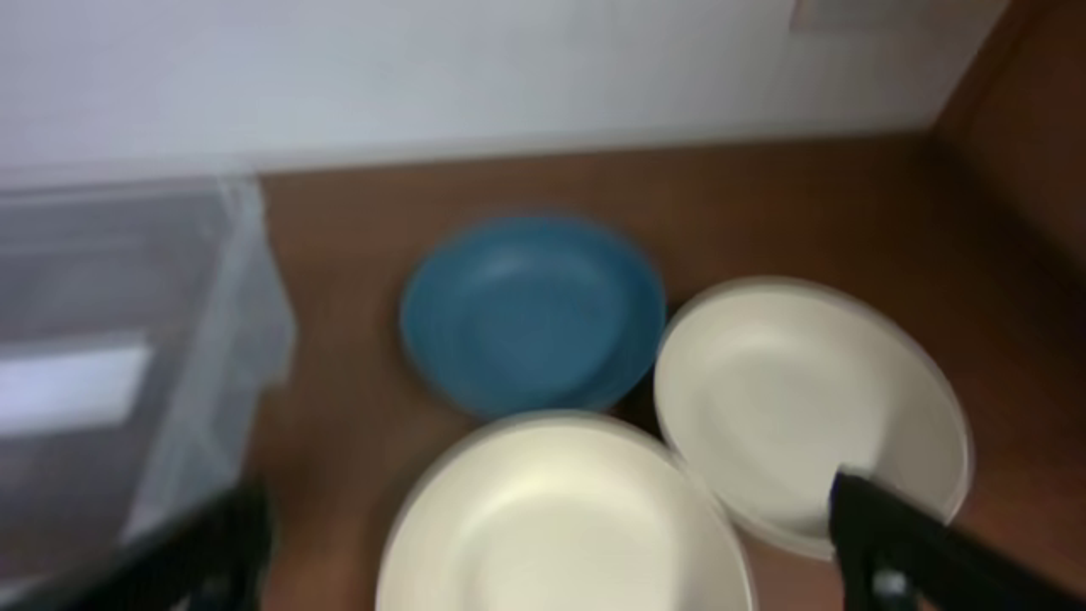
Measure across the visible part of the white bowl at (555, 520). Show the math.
Actual size ≈ 19.0 cm
Opposite edges: (401, 512), (722, 512)
Apparent size = 722 - 401 = 321 px
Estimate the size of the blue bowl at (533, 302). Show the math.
Actual size ≈ 20.5 cm
Opposite edges: (400, 324), (664, 306)
Apparent size = √((664 - 400)² + (324 - 306)²) = 265 px
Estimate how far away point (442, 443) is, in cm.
40.1
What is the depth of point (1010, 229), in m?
0.545
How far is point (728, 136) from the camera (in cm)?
65.1
